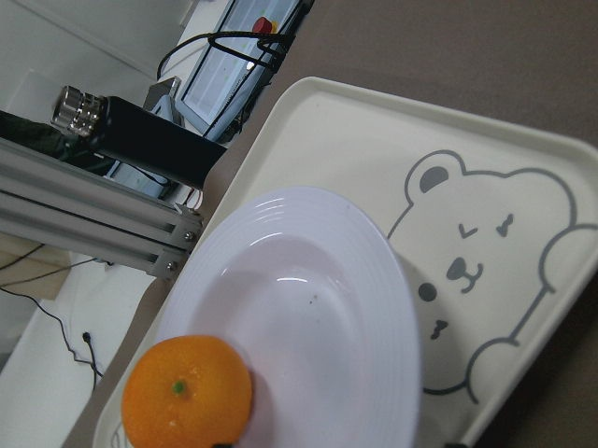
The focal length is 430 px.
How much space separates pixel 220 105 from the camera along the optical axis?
2.117 ft

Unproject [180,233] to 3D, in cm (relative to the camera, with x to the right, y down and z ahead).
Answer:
(-10.7, 1.0, 38.8)

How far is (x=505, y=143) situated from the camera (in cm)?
21.0

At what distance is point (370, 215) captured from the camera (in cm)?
26.0

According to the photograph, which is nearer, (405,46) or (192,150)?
(405,46)

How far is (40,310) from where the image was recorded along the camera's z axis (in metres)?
1.05

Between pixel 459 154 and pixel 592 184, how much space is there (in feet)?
0.22

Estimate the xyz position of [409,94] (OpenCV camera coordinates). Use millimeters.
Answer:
(70, -81, 273)

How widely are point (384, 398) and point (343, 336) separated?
0.07 m

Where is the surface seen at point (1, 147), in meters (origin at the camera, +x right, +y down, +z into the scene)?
(-0.207, -0.053, 0.298)

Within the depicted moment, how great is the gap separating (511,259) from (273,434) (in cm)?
16.3

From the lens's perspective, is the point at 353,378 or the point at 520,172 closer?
the point at 520,172

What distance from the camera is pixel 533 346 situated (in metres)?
0.17

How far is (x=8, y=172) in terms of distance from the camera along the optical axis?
30.3 cm

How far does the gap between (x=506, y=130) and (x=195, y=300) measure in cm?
21.7

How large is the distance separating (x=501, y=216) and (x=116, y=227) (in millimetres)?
295

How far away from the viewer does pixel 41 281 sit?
3.169ft

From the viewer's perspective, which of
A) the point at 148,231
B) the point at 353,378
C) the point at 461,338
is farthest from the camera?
the point at 148,231

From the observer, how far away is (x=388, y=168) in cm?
26.3

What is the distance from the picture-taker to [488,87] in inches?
9.20

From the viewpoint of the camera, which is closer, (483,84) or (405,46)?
(483,84)

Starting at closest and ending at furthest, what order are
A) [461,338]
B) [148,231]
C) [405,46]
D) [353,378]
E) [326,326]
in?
[461,338]
[353,378]
[326,326]
[405,46]
[148,231]

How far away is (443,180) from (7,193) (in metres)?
0.30
